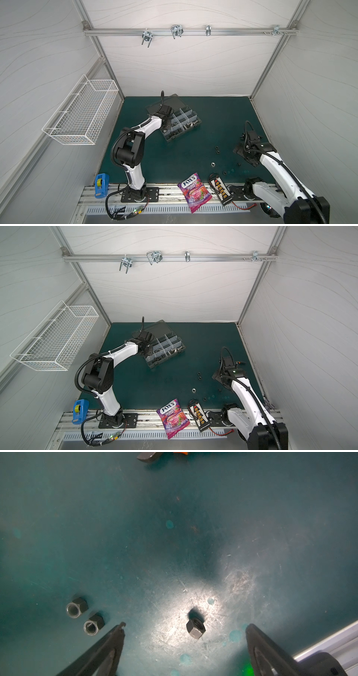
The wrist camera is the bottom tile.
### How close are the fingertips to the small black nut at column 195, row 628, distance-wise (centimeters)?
5.7 centimeters

